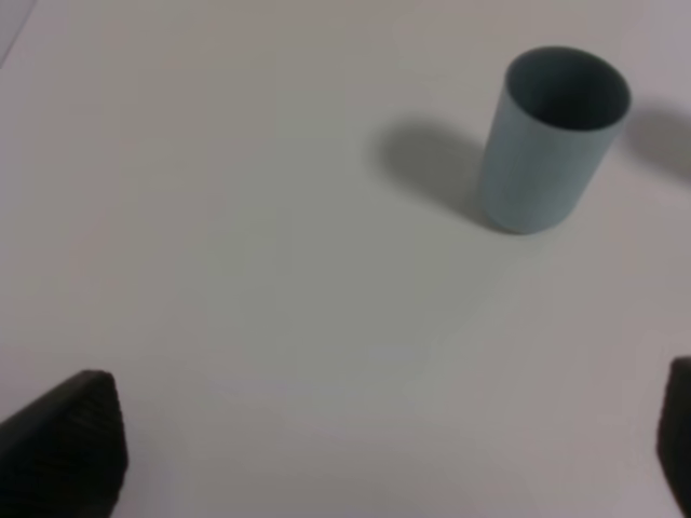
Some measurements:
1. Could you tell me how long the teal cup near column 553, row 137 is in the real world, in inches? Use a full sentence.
Measured along its longest side, the teal cup near column 553, row 137 is about 4.0 in.
